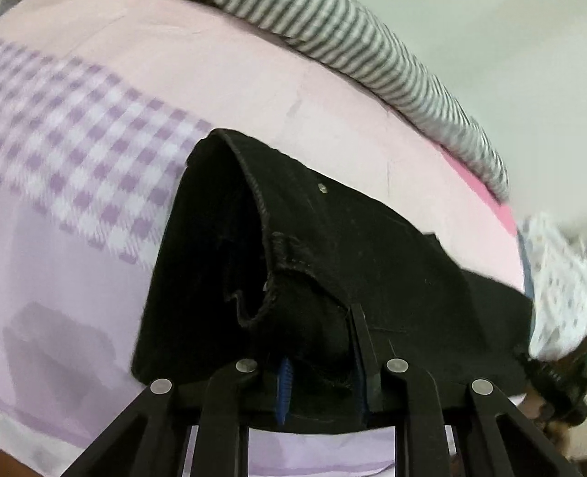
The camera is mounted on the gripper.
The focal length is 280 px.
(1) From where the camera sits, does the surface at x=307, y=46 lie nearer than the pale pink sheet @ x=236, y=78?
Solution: No
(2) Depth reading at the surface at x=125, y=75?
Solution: I'd say 18.0 cm.
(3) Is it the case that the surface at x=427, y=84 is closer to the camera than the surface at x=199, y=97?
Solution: No
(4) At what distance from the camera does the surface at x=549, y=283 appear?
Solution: The surface at x=549, y=283 sits about 74.3 cm away.
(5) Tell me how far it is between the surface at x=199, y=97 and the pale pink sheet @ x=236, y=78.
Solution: Approximately 5.3 cm.
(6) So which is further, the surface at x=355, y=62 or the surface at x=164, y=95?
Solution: That would be the surface at x=355, y=62.
